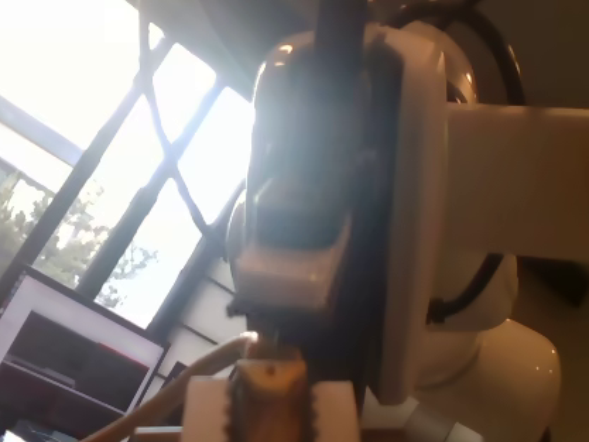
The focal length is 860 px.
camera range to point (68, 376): 211 cm.
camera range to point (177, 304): 372 cm.
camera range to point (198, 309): 378 cm.
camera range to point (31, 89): 323 cm.
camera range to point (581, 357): 323 cm.
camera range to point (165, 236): 367 cm.
